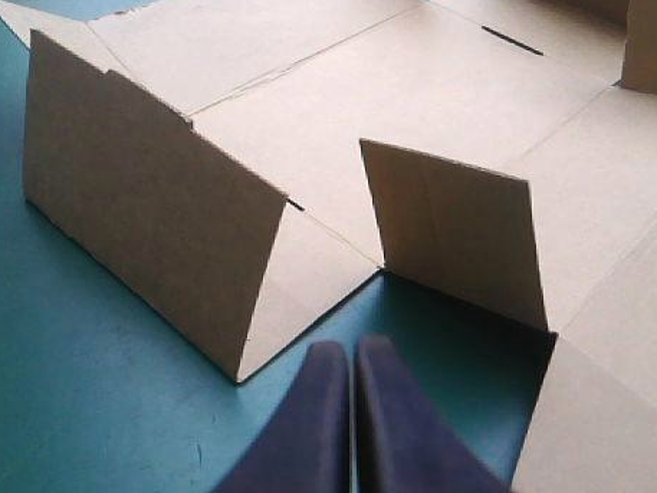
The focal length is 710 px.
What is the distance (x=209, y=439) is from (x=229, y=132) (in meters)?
0.220

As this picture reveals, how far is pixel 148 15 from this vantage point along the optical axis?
0.556m

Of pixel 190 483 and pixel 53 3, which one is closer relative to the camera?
pixel 190 483

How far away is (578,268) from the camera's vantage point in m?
0.390

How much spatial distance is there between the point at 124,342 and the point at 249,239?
91 millimetres

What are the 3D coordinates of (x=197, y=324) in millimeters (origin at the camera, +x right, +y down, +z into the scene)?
(-60, 36, 333)

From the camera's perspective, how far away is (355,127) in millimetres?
474

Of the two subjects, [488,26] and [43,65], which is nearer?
[43,65]

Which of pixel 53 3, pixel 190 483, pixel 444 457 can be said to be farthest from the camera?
pixel 53 3

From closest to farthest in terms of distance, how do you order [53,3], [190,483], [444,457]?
1. [444,457]
2. [190,483]
3. [53,3]

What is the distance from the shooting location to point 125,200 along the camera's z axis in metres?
0.340

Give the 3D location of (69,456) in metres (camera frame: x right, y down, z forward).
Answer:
(-0.104, 0.085, 0.298)

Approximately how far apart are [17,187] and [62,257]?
67mm

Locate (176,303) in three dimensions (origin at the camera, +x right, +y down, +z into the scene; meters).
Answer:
(-0.072, 0.027, 0.339)

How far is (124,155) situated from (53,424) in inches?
4.73

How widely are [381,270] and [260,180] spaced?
4.91 inches

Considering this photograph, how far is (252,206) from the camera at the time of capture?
0.285 metres

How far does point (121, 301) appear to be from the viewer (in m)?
0.356

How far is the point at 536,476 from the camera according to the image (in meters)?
0.302

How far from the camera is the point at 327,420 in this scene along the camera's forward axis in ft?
0.299

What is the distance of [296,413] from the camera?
93 millimetres

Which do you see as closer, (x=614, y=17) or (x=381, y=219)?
(x=381, y=219)

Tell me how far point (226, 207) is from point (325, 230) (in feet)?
0.372
